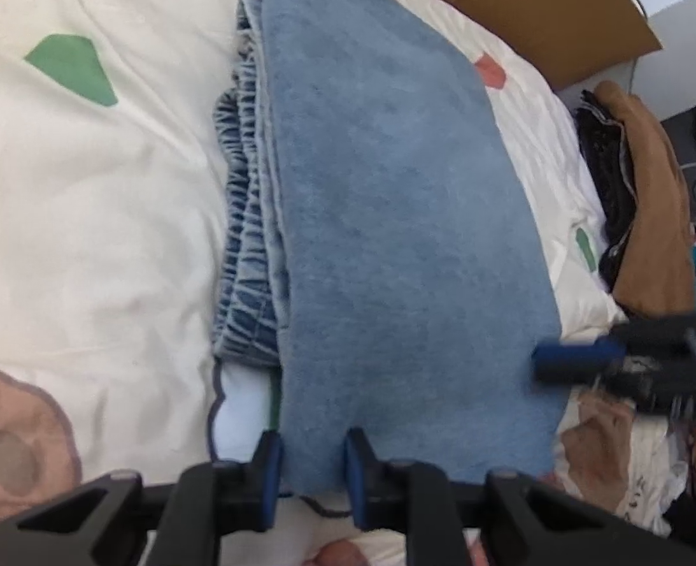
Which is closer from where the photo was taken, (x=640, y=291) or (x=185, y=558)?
(x=185, y=558)

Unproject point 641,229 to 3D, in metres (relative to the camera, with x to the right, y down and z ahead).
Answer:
(0.344, -0.069, 0.469)

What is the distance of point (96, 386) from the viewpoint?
0.149 meters

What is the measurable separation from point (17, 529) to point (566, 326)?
421 mm

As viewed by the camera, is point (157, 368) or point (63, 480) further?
point (157, 368)

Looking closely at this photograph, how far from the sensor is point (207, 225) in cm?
20.5

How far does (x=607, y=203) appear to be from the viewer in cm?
54.5

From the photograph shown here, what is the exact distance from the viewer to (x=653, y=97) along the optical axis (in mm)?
563

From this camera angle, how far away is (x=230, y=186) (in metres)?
0.211

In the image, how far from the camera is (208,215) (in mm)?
207

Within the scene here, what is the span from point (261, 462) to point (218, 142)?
0.168 m

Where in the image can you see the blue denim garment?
(395, 238)

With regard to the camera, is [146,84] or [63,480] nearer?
[63,480]

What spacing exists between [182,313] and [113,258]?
37 millimetres

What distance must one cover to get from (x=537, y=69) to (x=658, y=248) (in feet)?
1.001

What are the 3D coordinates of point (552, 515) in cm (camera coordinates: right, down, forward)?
(4.0, 4.3, 7.5)

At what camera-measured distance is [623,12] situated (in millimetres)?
460

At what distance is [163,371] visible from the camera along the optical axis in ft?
0.555
